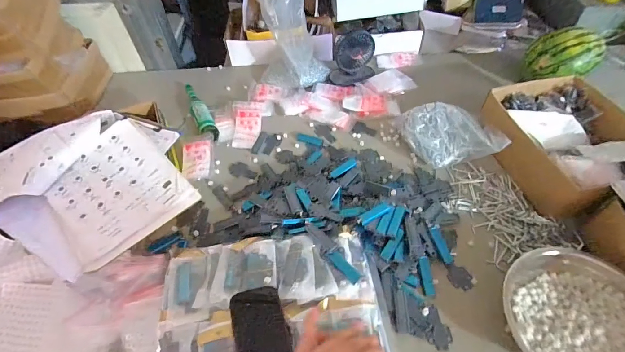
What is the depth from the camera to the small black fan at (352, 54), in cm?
100.3
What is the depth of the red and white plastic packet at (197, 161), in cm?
85.9
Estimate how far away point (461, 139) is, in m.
0.781
